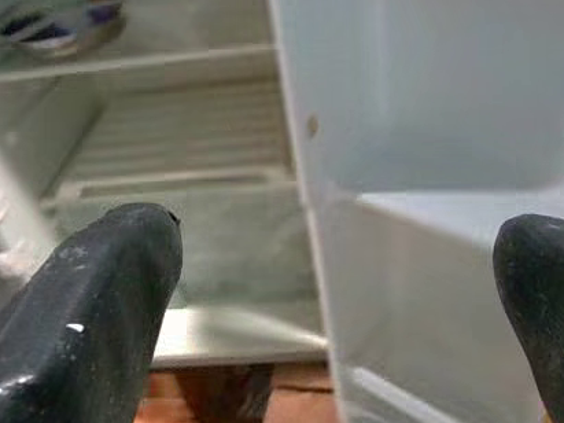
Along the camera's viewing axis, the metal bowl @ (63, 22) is 26.0 inches out.
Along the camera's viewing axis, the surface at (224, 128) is 30.4 inches out.
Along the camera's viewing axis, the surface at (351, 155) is 17.0 inches out.
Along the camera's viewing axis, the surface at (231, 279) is 32.0 inches out.
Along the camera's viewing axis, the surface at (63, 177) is 29.6 inches out.
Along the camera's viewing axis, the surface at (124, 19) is 25.5 inches out.
